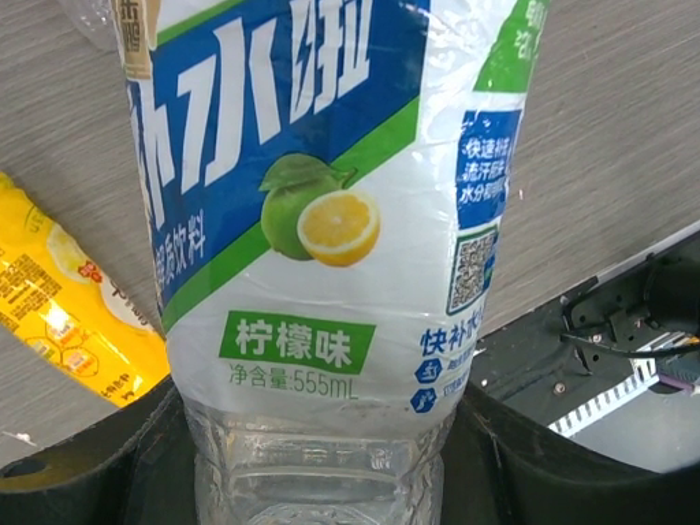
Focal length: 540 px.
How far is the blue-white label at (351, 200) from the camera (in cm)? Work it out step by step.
Actual size ≈ 5.3 cm
Edges: (144, 200), (507, 200)
Apparent size = 507 − 144 = 363 px
Depth = focal length × actual size / apparent size = 540 × 5.3 / 363 = 7.9 cm
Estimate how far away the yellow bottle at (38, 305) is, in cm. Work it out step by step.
Actual size ≈ 6.1 cm
Edges: (13, 333), (86, 255)
Apparent size = √((86 − 13)² + (333 − 255)²) = 107 px
Depth = focal length × actual size / apparent size = 540 × 6.1 / 107 = 30.8 cm
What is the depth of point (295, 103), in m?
0.065
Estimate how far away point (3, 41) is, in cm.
33.9
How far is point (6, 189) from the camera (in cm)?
31.0
